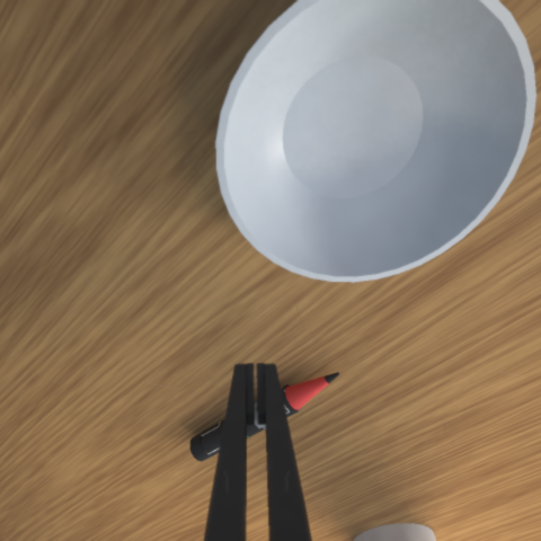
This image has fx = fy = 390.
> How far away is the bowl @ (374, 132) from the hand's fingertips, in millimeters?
~111 mm
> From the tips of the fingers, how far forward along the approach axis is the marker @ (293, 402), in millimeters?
~68 mm
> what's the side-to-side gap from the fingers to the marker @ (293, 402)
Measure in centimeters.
Right 2.6 cm
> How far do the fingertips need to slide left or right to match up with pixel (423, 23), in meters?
Right 0.058 m
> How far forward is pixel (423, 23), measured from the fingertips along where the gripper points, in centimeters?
~7.3 cm
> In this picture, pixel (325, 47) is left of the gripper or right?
Right
